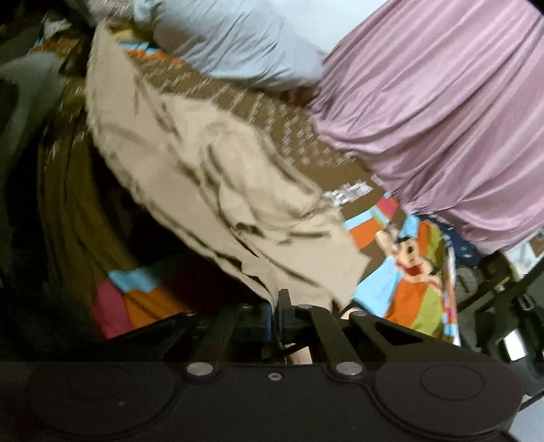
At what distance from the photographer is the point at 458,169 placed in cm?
116.2

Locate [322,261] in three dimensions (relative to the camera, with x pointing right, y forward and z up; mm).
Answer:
(83, 440, -47)

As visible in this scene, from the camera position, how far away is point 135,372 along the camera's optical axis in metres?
0.049

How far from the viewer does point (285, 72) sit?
0.998 metres

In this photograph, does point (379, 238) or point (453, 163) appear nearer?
point (379, 238)

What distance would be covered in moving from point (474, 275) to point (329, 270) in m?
1.141

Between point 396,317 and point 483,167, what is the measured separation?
1.241 meters

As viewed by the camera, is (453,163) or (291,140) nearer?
(291,140)

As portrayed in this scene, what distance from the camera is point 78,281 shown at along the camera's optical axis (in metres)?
0.183

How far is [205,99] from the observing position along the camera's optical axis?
689 mm

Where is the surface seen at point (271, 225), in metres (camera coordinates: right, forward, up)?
(-0.007, 0.422, 0.015)

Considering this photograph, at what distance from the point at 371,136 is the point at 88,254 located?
4.204 ft

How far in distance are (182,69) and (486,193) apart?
5.422 ft

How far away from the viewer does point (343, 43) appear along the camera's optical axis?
1.245 m

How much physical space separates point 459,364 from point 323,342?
4.2 cm

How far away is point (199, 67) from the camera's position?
836mm

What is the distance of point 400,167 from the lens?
4.275 ft

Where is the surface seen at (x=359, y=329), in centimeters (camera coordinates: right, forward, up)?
(2.9, 7.9, -3.2)

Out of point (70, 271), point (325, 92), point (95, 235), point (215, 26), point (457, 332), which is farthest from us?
point (325, 92)

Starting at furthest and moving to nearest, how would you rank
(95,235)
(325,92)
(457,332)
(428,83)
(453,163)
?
(325,92) > (453,163) > (428,83) > (457,332) > (95,235)

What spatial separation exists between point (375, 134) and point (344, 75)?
0.460 metres

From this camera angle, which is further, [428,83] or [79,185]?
[428,83]

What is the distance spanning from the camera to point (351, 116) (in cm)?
120.8
